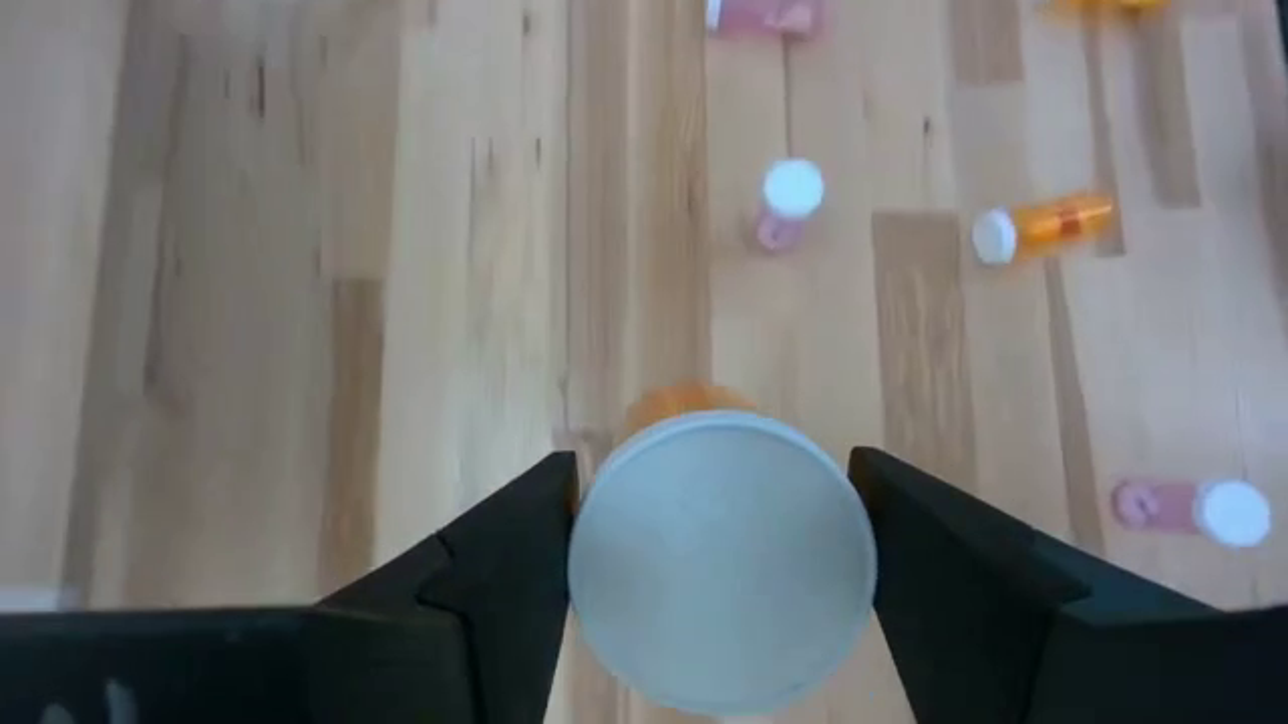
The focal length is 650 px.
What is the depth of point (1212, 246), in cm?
34.6
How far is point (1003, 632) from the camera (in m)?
0.066
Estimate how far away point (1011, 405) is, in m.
0.337
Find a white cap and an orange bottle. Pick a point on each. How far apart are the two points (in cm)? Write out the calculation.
White cap: pixel (1232, 505), depth ≈ 26.6 cm
Orange bottle: pixel (1027, 232), depth ≈ 33.5 cm
Offset in the image plane ≈ 13.5 cm
Depth offset = 33.5 - 26.6 = 6.9 cm
Total distance = sqrt(offset in the image plane^2 + depth offset^2) = sqrt(13.5^2 + 6.9^2) = 15.2 cm
